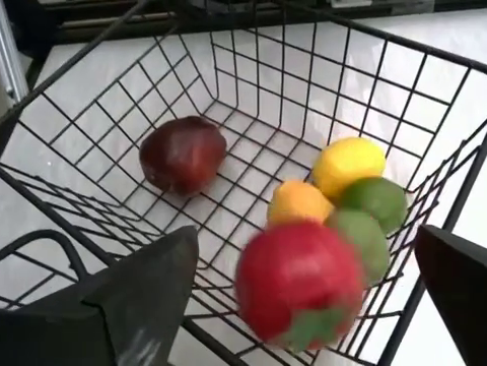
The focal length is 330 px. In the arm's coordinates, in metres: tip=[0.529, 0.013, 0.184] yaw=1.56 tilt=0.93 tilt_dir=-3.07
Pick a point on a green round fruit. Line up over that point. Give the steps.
Green round fruit: at (372, 194)
Spot straight below the gripper: (313, 326)
Error right in the picture ≈ 0.047 m
Error up in the picture ≈ 0.076 m
Picture right, in the arm's axes = (cos(yaw), sin(yaw)) = (cos(1.56), sin(1.56)) = (0.011, 1.000)
Picture up, in the arm's axes = (-sin(yaw), cos(yaw)) = (-1.000, 0.011)
Move = error right · picture right + error up · picture up = 0.047 · (0.011, 1.000) + 0.076 · (-1.000, 0.011) = (-0.075, 0.048) m
Target = tip + move = (0.529, 0.013) + (-0.075, 0.048) = (0.454, 0.061) m
Length of the move = √((-0.075)² + 0.048²) = 0.089 m
Already lined up (within 0.02 m)? 0.089 ≥ 0.02, so no
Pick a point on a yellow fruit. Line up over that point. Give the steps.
Yellow fruit: at (350, 161)
Spot straight below the gripper: (313, 326)
Error right in the picture ≈ 0.035 m
Error up in the picture ≈ 0.107 m
Picture right, in the arm's axes = (cos(yaw), sin(yaw)) = (cos(1.56), sin(1.56)) = (0.011, 1.000)
Picture up, in the arm's axes = (-sin(yaw), cos(yaw)) = (-1.000, 0.011)
Move = error right · picture right + error up · picture up = 0.035 · (0.011, 1.000) + 0.107 · (-1.000, 0.011) = (-0.107, 0.036) m
Target = tip + move = (0.529, 0.013) + (-0.107, 0.036) = (0.422, 0.049) m
Length of the move = √((-0.107)² + 0.036²) = 0.113 m
Already lined up (within 0.02 m)? 0.113 ≥ 0.02, so no
